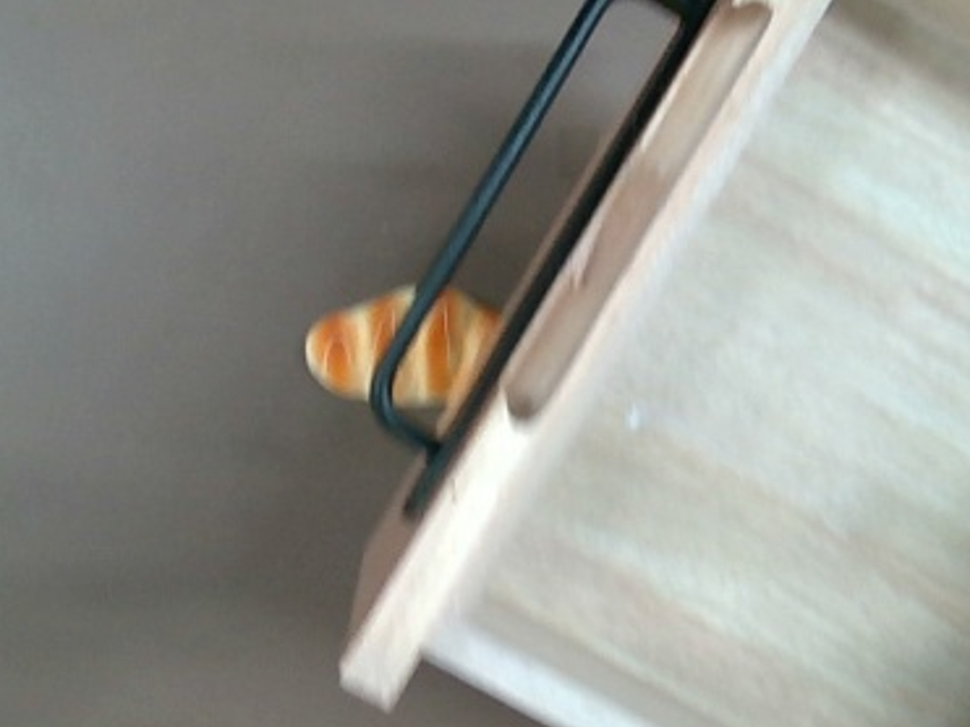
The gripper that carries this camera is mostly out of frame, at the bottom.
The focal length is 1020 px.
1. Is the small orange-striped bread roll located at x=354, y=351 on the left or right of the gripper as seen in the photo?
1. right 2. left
2.
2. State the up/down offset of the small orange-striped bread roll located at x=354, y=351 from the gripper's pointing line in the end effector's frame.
0.3 inches up
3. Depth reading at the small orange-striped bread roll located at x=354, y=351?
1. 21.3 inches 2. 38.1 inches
1.
